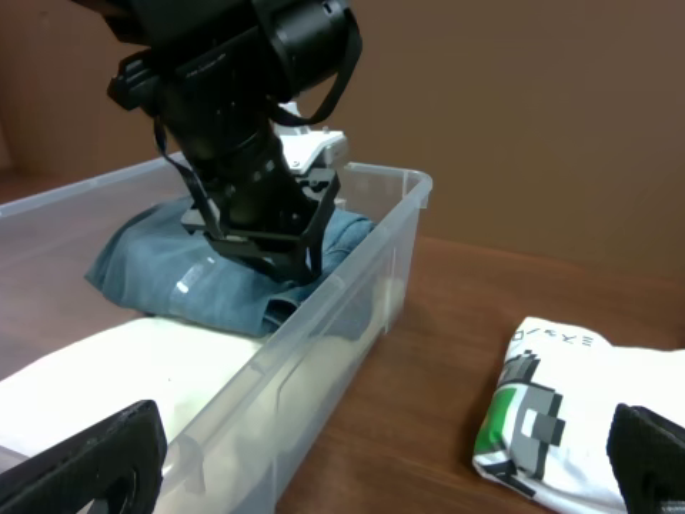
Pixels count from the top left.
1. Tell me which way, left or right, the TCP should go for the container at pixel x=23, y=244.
left
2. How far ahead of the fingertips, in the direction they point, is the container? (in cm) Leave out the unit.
24.2
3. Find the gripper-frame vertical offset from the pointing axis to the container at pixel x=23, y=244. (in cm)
down by 6.4
